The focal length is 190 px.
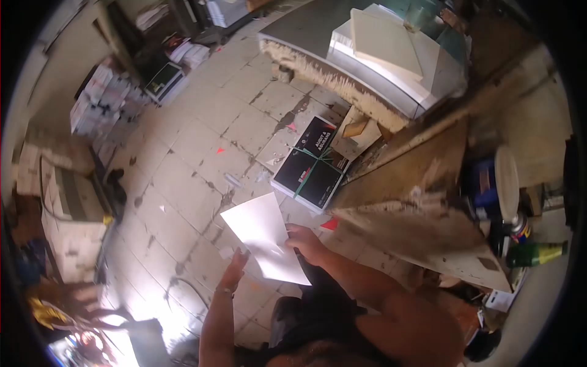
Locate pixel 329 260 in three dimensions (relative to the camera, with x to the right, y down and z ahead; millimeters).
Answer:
(103, 191, 440)

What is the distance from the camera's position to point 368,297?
0.363m

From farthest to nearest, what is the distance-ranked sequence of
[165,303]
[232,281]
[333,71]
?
[165,303] → [232,281] → [333,71]

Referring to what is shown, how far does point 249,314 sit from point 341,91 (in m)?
1.189

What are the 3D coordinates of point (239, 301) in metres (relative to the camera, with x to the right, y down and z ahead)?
(-0.288, 0.689, 0.932)

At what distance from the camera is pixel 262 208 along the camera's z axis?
19.78 inches

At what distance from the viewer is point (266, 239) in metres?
0.522

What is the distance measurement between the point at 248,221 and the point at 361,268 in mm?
338

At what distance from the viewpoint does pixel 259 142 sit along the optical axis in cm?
114.8

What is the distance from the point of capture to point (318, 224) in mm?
1071

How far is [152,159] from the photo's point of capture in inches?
42.67

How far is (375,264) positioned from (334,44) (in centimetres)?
113.9

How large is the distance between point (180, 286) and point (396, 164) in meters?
1.337

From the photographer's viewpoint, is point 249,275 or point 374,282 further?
point 249,275

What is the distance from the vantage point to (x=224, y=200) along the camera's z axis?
3.576 feet

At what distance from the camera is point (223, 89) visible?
45.57 inches

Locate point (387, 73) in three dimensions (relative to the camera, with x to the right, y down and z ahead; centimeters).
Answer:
(21.4, -23.8, 31.8)

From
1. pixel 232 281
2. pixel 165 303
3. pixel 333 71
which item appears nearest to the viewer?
pixel 333 71

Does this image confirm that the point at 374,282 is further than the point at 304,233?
No

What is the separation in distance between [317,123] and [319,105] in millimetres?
239

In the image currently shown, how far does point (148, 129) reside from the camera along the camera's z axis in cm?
107.4

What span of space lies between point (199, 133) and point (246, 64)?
0.607 metres

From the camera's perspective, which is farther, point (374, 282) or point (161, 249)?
point (161, 249)
